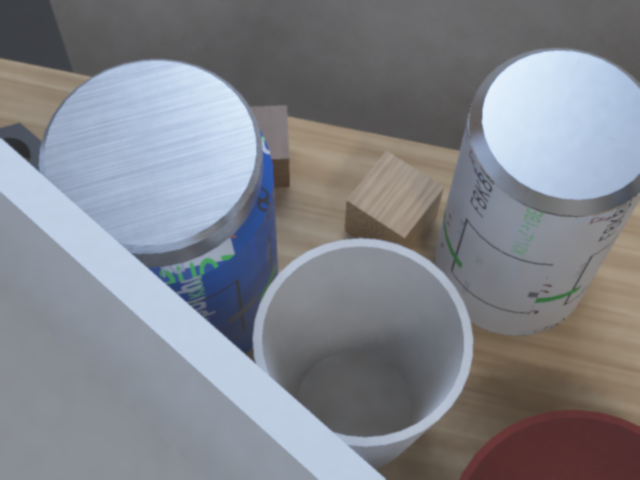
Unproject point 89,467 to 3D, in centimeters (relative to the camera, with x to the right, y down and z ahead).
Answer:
(-9.2, 9.0, 44.7)

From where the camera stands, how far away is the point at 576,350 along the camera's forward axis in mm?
474

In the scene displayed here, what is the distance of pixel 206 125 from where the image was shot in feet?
1.23

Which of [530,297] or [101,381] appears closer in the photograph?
[530,297]

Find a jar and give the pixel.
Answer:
[174, 182]

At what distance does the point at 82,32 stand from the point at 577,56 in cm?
78.7

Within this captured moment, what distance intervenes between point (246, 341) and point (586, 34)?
0.57 m

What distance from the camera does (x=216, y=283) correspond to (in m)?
0.39

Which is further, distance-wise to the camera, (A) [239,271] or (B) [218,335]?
(A) [239,271]

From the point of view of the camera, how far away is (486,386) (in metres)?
0.47

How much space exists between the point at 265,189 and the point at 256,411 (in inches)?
4.59

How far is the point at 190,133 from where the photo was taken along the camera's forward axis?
37.3cm

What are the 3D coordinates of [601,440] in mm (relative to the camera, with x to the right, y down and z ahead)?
(107, 76, 429)

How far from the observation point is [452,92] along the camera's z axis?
3.429 feet

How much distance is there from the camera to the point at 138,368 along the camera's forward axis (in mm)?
363

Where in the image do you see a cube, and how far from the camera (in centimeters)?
(393, 203), 46.9 centimeters

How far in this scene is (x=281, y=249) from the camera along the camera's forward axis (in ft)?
1.61

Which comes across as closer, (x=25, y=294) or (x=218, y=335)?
(x=218, y=335)

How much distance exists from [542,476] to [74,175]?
21.5cm
